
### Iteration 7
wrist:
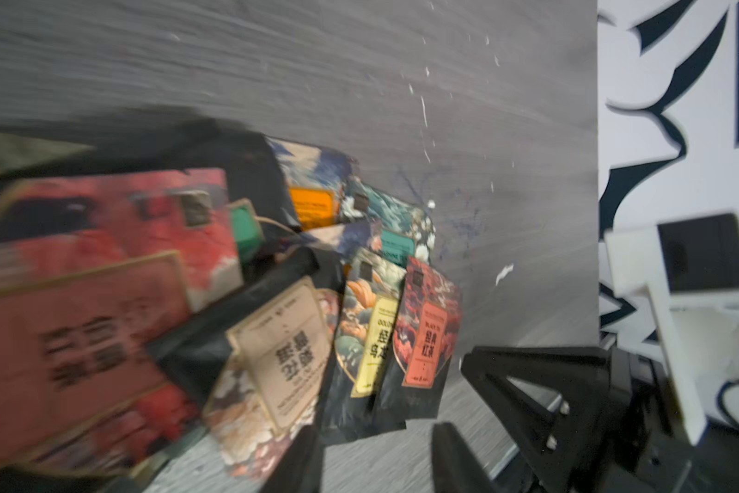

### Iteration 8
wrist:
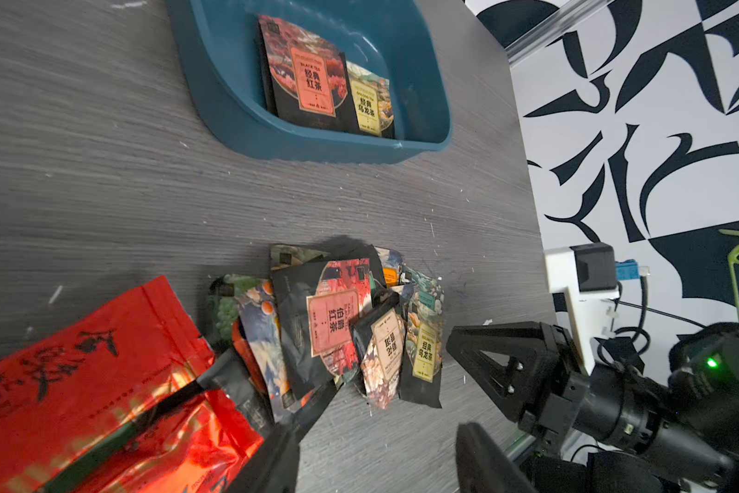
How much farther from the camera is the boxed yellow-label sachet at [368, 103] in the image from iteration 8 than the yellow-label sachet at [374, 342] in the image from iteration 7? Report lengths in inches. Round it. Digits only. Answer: 7
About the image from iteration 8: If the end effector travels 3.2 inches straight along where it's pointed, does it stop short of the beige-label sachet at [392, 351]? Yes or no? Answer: Yes.
